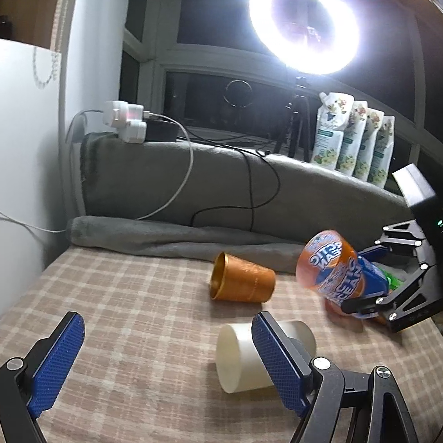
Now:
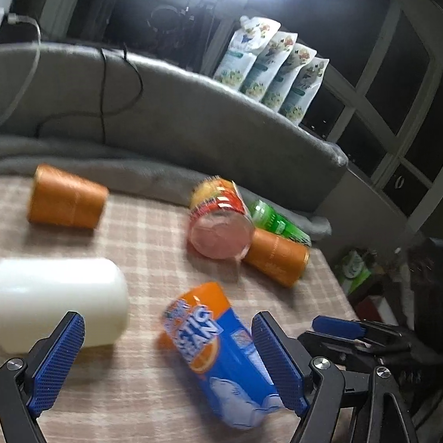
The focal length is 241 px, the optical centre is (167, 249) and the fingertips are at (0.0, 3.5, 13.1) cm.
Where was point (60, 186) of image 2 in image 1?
[243, 272]
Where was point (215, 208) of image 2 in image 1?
[348, 277]
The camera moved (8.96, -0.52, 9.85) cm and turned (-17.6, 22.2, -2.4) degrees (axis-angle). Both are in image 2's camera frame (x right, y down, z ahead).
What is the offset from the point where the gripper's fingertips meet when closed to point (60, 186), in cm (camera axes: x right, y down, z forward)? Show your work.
In image 1: (243, 272)
Lens distortion: too large to triangulate
Depth ≈ 22.9 cm
Right of the camera ≈ -11.2 cm
Down from the camera ≈ -6.5 cm
Offset = (right, down, depth) - fingertips = (-11.2, -6.5, 22.9) - (0.0, 3.5, 13.1) = (-11.2, -10.0, 9.8) cm
Is that point where the fingertips would close? no
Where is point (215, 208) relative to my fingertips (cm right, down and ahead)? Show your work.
In image 1: (348, 277)
Lens distortion: too large to triangulate
Depth ≈ 27.4 cm
Right of the camera = (x - centre x) * depth / focal length = (215 - 167) * 27.4 / 241 = 5.5 cm
Down from the camera = (y - centre y) * depth / focal length = (208 - 249) * 27.4 / 241 = -4.7 cm
Offset = (right, down, depth) - fingertips = (5.5, -4.7, 27.4) - (0.0, 3.5, 13.1) = (5.5, -8.2, 14.3) cm
Is that point where the fingertips would close? no
